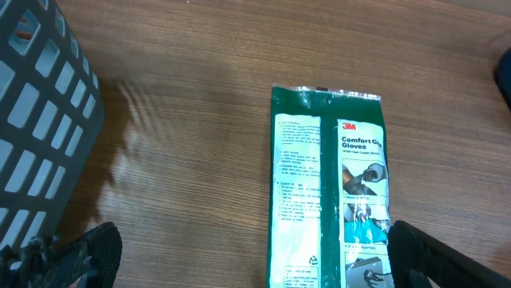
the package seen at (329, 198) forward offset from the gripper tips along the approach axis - 143 millimeters.
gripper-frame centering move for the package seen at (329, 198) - Right by 75 millimeters; down by 94 millimeters.
